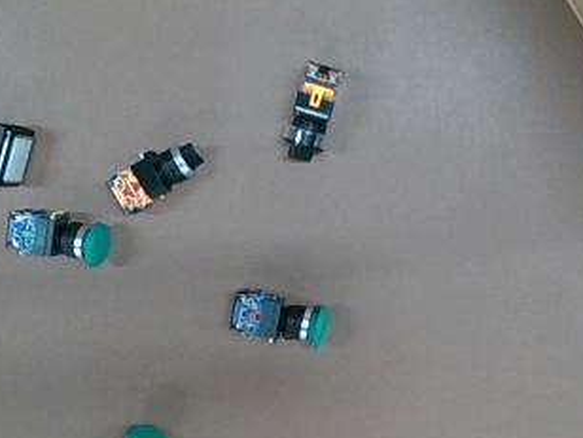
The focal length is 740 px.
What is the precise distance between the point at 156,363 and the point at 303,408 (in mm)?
138

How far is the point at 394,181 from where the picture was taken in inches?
24.25

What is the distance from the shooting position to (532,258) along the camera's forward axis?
2.001 feet

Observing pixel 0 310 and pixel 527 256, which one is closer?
pixel 527 256

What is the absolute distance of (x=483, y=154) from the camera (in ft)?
1.989

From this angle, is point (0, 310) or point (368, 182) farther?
point (0, 310)

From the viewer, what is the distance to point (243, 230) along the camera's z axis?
63.3 cm

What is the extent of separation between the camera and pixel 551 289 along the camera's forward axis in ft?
2.004

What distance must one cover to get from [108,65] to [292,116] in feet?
0.518

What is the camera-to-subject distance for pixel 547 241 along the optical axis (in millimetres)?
608

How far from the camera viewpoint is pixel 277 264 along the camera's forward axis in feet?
2.077

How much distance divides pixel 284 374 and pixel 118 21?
32.7 cm

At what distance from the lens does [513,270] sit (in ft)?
2.011

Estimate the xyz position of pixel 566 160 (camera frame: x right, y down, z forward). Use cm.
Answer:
(22.9, -4.8, 60.0)

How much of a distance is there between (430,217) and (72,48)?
1.078ft

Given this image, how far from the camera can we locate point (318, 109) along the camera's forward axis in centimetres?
58.2

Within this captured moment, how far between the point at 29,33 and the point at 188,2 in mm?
136

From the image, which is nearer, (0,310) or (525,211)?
(525,211)

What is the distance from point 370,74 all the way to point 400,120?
0.145 ft

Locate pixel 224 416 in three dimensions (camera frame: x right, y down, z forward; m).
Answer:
(-0.060, 0.178, 0.652)

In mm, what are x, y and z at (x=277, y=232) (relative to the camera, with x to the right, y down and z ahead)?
(-11, 12, 630)
